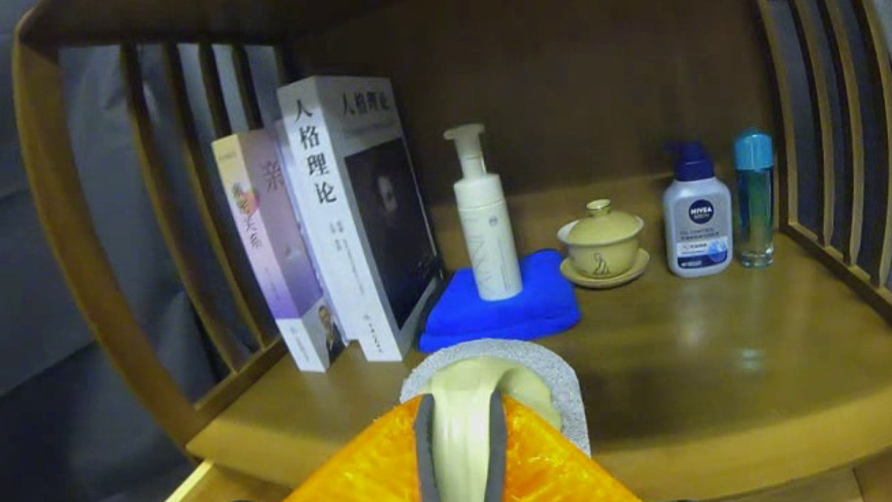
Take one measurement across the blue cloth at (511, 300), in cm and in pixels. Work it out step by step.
Physical size ≈ 13.1 cm
Edges: (427, 321), (573, 286)
Size in pixels = sqrt((573 - 427)^2 + (321 - 286)^2) = 150 px
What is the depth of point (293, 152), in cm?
31.5
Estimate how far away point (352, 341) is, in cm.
40.2
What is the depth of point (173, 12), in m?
0.267
